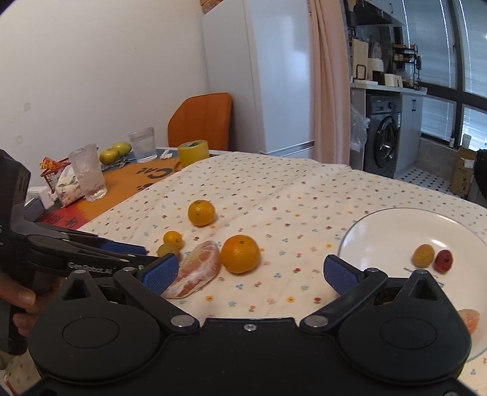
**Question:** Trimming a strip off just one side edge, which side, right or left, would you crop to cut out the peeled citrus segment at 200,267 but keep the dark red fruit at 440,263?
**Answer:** left

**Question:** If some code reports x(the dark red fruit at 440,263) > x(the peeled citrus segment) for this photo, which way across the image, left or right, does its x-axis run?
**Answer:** right

